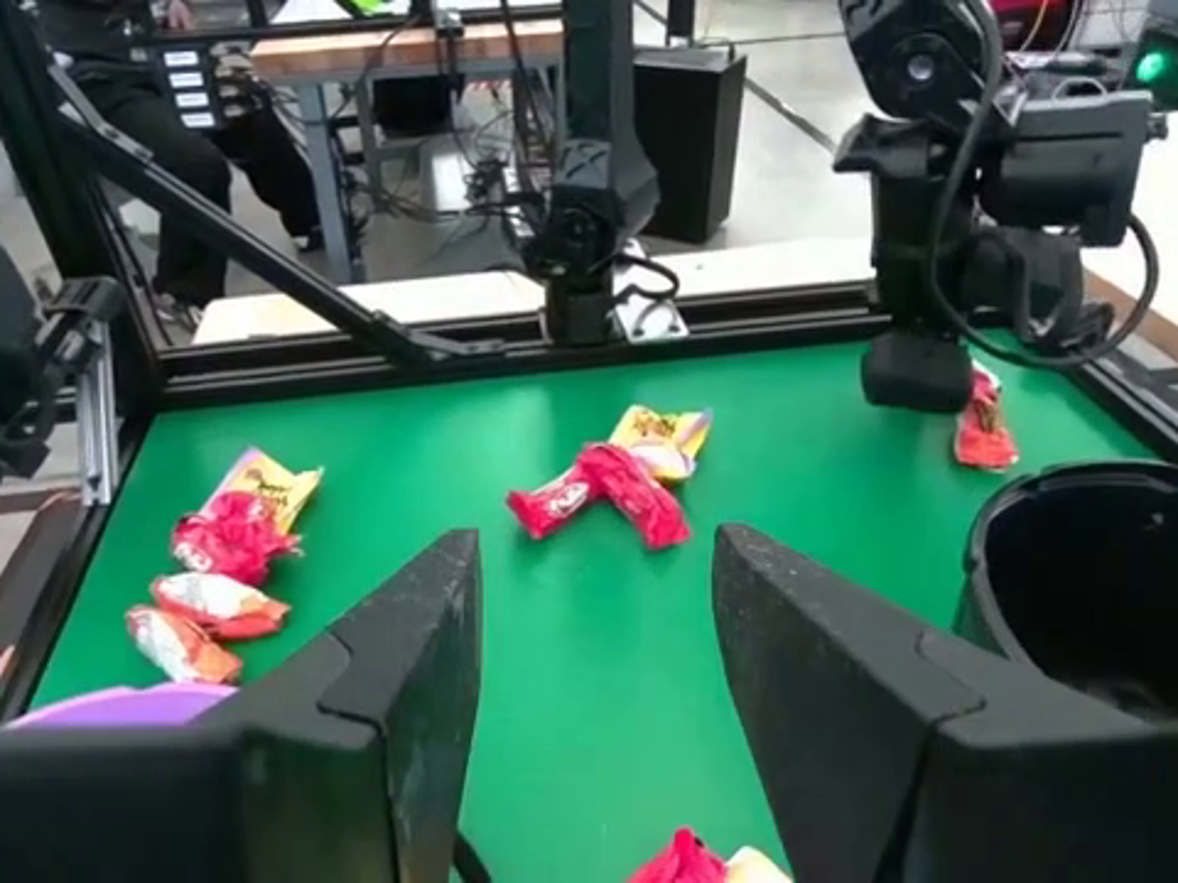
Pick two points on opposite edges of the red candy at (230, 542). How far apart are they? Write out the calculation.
Physical size ~ 4.5 cm
Edge pixels: (200, 573), (255, 518)
Size in pixels = sqrt((255 - 200)**2 + (573 - 518)**2) = 78 px
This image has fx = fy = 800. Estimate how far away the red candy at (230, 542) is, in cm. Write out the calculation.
Depth = focal length * physical size / size in pixels = 800 * 4.5 / 78 = 46.2 cm
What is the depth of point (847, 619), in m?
0.078
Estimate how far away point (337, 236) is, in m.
1.991
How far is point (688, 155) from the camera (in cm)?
254.5
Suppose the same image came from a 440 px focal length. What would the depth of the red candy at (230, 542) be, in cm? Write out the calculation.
Depth = focal length * physical size / size in pixels = 440 * 4.5 / 78 = 25.4 cm
